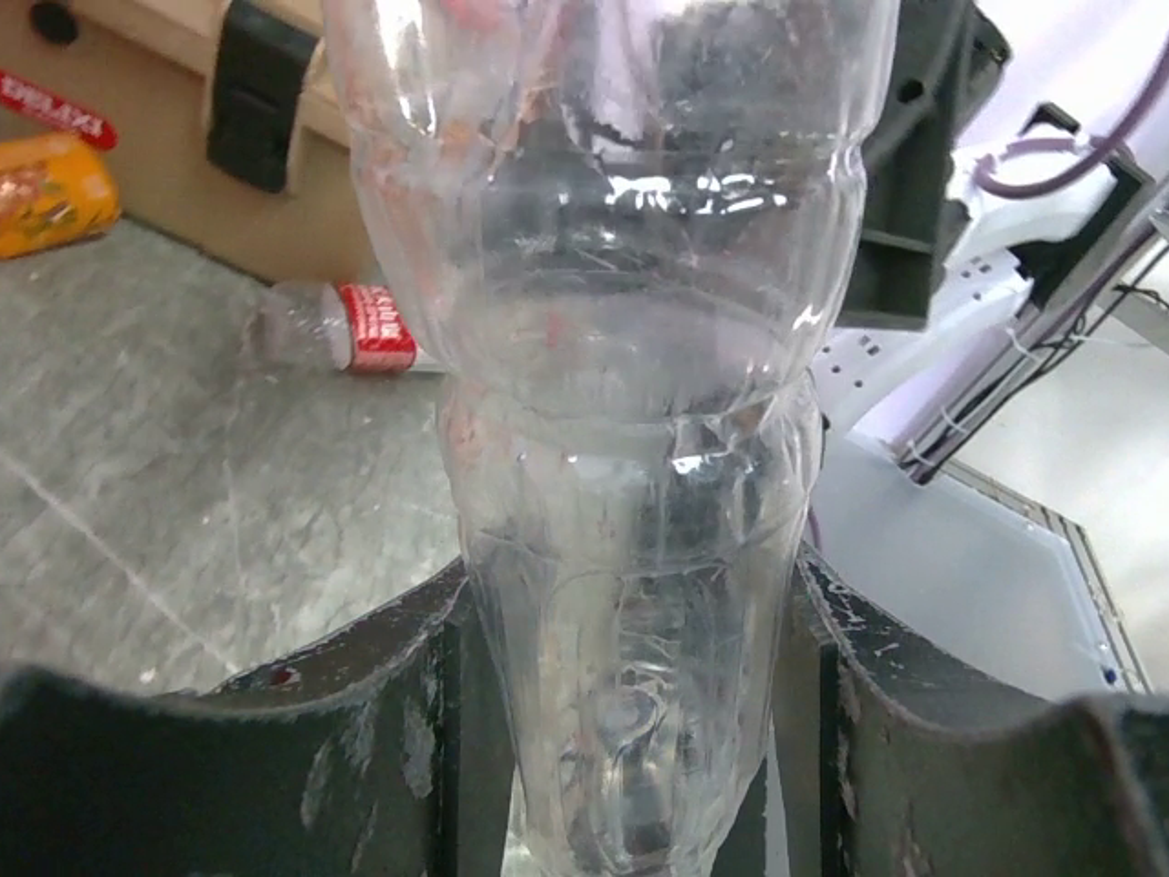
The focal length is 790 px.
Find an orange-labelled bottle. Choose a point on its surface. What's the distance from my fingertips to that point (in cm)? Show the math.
Where the fingertips would meet: at (654, 536), depth ~ 14.9 cm
Orange-labelled bottle: at (13, 196), depth ~ 47.0 cm
Ahead = object depth - fingertip depth = 47.0 - 14.9 = 32.1 cm
Right of the fingertips ~ -40.0 cm
Down from the fingertips ~ -16.6 cm
Straight-line distance = sqrt(ahead**2 + right**2 + down**2) = sqrt(32.1**2 + (-40.0)**2 + (-16.6)**2) = 53.9 cm
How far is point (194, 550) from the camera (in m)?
0.427
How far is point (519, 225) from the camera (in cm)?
10.0
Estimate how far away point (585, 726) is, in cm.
12.2
